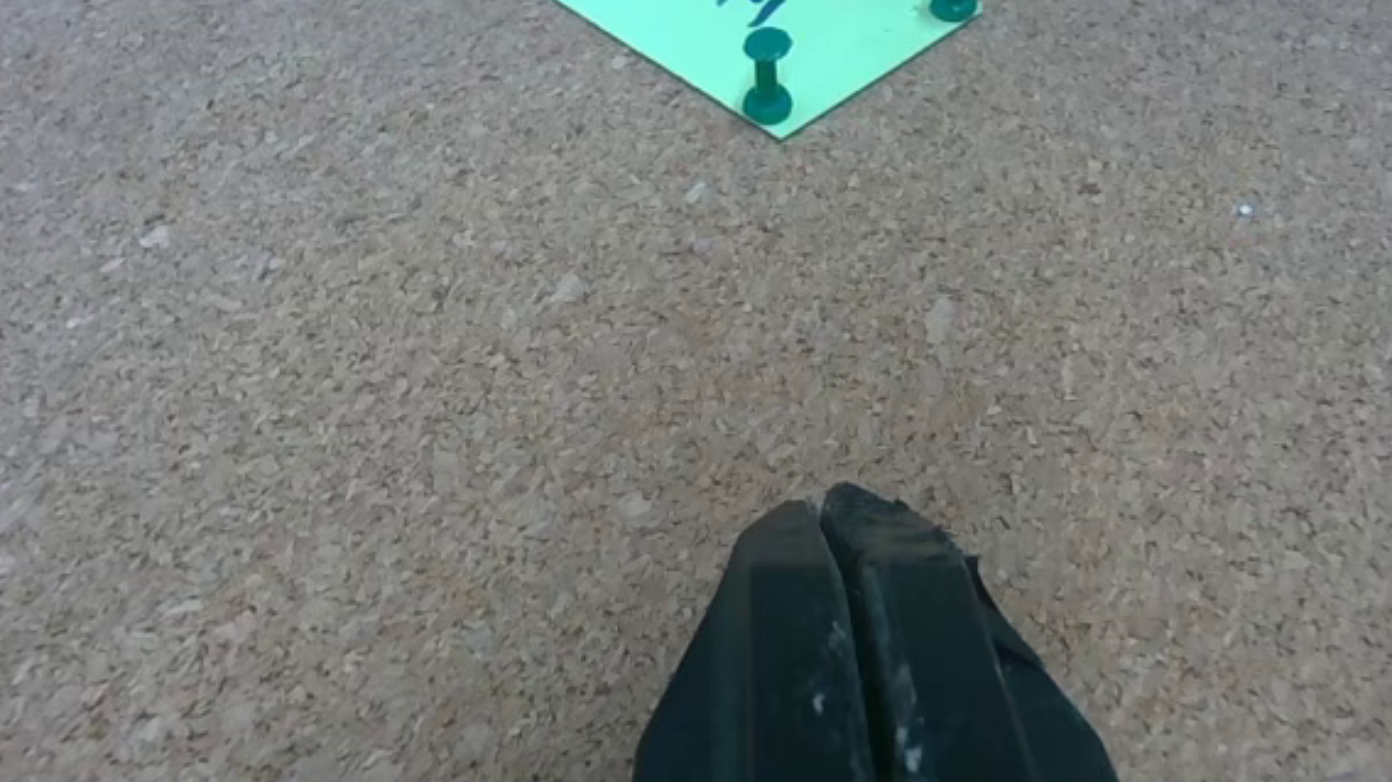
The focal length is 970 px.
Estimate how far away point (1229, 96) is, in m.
0.148
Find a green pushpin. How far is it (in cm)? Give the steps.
Position in the image: (765, 101)
Edges: (767, 28), (767, 123)
Size in pixels = 123 - 28 = 95 px
True size ≈ 1.4 cm
Depth = focal length * true size / size in pixels = 970 * 1.4 / 95 = 14.3 cm
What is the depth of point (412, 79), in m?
0.156
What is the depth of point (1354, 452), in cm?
11.0
